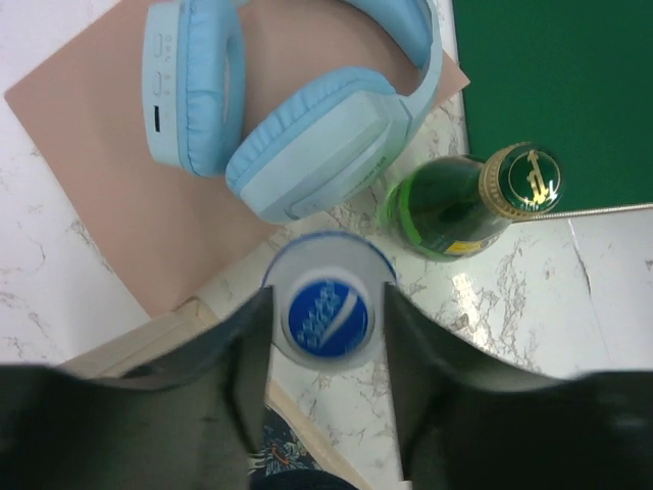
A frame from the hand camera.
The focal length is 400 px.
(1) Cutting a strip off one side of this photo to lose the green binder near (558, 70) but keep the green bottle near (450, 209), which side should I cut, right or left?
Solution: right
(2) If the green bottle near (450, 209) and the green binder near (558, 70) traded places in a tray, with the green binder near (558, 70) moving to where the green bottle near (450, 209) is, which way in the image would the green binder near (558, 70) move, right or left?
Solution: left
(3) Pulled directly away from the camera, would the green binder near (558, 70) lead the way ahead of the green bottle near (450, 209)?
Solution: yes
